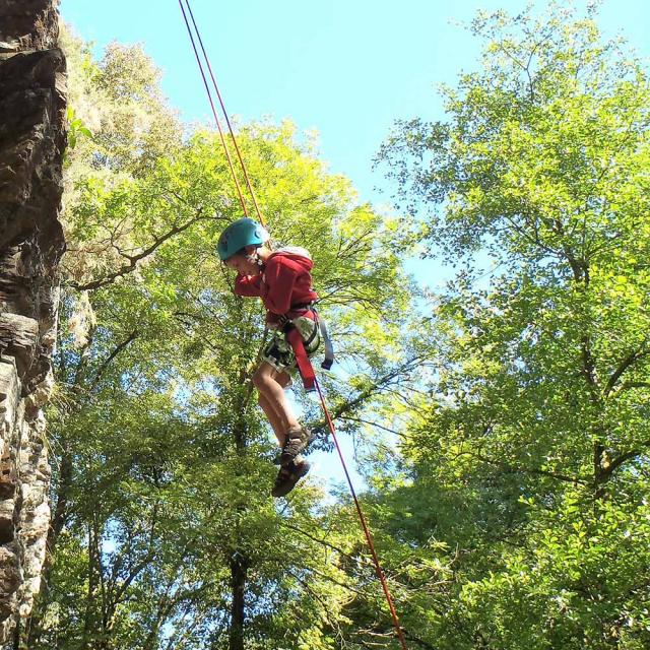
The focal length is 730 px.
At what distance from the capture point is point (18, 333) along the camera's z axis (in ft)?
18.7

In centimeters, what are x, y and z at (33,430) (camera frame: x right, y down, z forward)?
(-319, 115, 793)

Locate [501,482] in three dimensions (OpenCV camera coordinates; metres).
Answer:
(2.71, 2.43, 11.17)

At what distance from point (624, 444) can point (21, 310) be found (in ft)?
24.0

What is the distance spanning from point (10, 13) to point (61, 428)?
7.46 metres

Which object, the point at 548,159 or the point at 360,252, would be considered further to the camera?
the point at 360,252

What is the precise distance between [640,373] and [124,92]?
586 inches

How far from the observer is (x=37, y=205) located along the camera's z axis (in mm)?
6215

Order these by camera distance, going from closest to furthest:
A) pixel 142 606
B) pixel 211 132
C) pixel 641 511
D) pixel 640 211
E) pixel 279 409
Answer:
pixel 279 409 < pixel 641 511 < pixel 640 211 < pixel 142 606 < pixel 211 132

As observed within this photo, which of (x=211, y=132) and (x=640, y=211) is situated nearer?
(x=640, y=211)

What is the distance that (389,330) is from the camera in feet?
48.0

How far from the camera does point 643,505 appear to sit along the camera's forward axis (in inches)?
328

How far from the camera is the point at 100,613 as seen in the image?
42.5 feet

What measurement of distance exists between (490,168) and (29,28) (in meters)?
8.23

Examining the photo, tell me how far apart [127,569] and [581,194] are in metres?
9.90

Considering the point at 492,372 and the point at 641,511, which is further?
the point at 492,372

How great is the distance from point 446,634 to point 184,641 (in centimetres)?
567

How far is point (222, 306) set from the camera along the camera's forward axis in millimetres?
14594

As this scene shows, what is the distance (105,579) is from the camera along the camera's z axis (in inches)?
541

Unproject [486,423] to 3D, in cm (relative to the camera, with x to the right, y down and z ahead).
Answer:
(232, 140, 1040)

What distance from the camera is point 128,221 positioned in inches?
457

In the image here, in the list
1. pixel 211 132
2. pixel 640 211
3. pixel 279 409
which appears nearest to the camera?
pixel 279 409

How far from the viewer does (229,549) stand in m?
12.1
